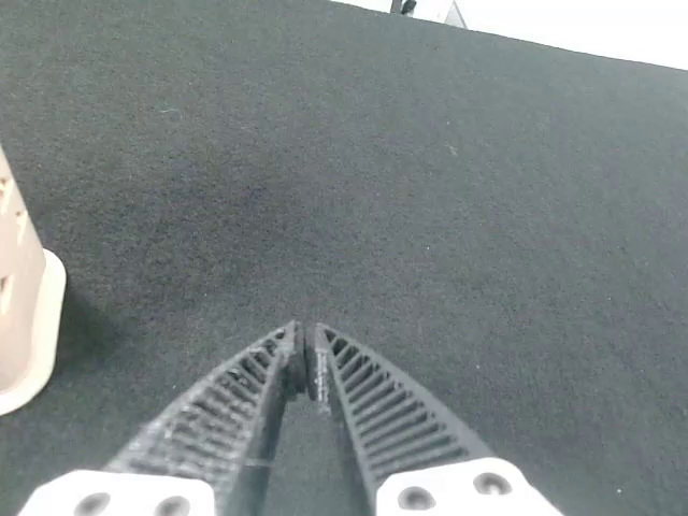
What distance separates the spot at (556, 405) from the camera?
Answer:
From where the picture was taken, the spot at (556, 405) is about 20.0 cm away.
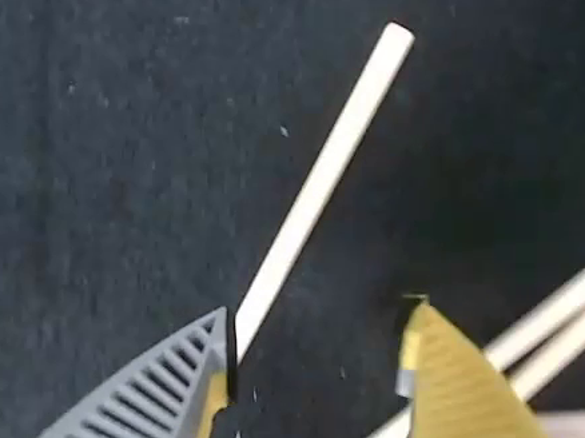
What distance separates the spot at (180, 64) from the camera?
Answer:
From where the picture was taken, the spot at (180, 64) is about 12.9 cm away.
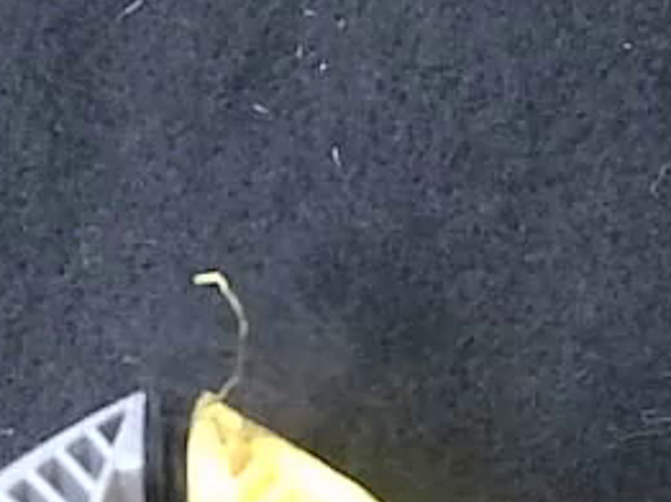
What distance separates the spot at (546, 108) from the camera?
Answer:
From where the picture was taken, the spot at (546, 108) is about 14.6 cm away.
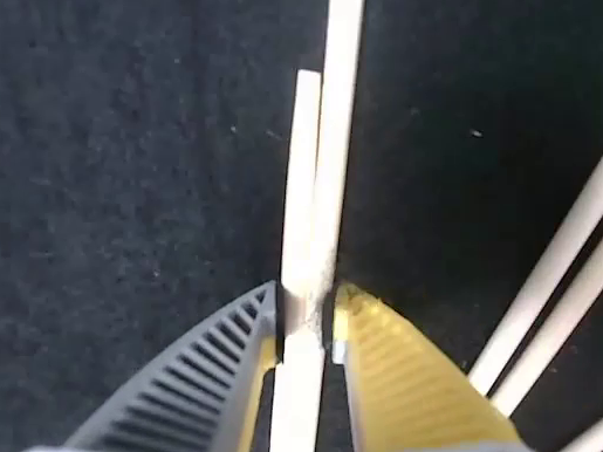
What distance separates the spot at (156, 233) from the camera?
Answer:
From where the picture was taken, the spot at (156, 233) is about 10.3 cm away.
